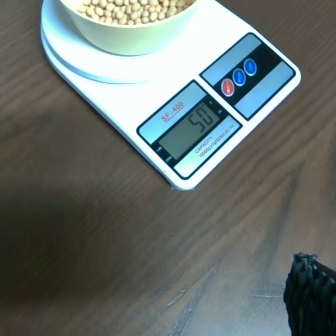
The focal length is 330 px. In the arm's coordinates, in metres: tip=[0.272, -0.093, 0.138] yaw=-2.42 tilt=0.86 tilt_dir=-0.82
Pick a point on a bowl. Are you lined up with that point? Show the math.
Bowl: pixel (126, 33)
Where the gripper would land if lowered vertically: (141, 291)
Error right in the picture ≈ -0.009 m
Error up in the picture ≈ 0.157 m
Picture right, in the arm's axes = (cos(yaw), sin(yaw)) = (cos(-2.42), sin(-2.42)) = (-0.751, -0.661)
Picture up, in the arm's axes = (-sin(yaw), cos(yaw)) = (0.661, -0.751)
Move = error right × picture right + error up × picture up = -0.009 × (-0.751, -0.661) + 0.157 × (0.661, -0.751) = (0.111, -0.112) m
Target = tip + move = (0.272, -0.093) + (0.111, -0.112) = (0.383, -0.205) m
Length of the move = √(0.111² + (-0.112)²) = 0.158 m
Lined up (within 0.02 m)? 0.158 ≥ 0.02, so no
